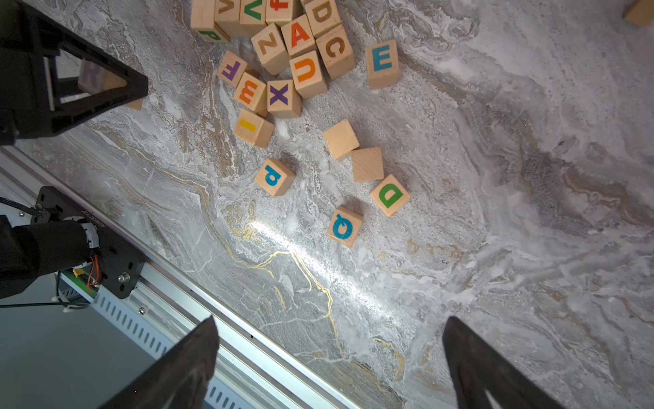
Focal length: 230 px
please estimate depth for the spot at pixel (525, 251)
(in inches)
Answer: 9.1 in.
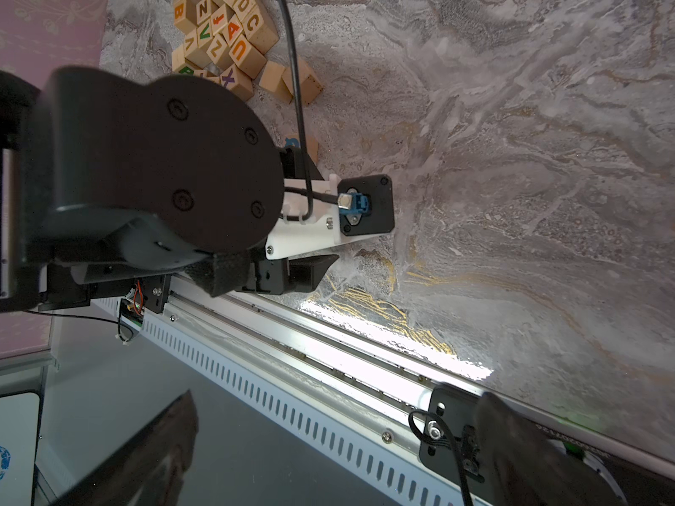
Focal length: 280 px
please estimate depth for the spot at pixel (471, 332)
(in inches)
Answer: 10.1 in.
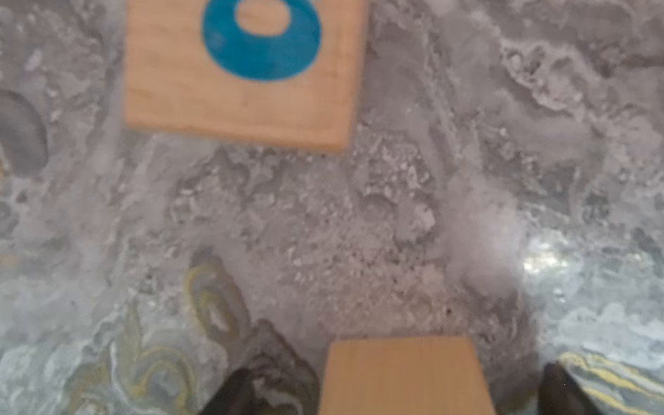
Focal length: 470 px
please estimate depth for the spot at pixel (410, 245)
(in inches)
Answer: 3.8 in.
